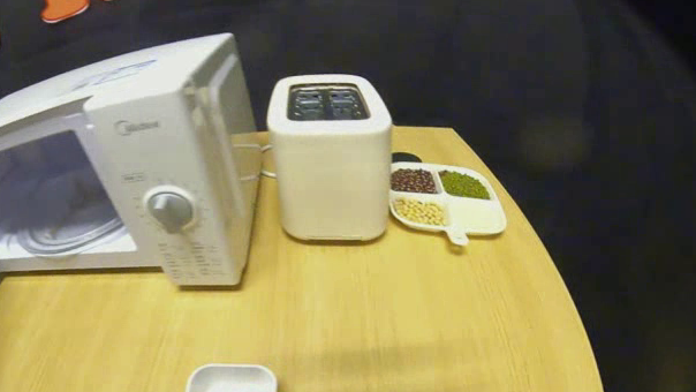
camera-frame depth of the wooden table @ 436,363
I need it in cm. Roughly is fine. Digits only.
30
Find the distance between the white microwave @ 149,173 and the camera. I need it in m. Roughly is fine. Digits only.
0.26
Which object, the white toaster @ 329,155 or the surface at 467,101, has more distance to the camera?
surface at 467,101
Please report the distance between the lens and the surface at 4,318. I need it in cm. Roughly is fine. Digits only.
29
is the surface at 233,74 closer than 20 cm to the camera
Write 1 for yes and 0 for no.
0
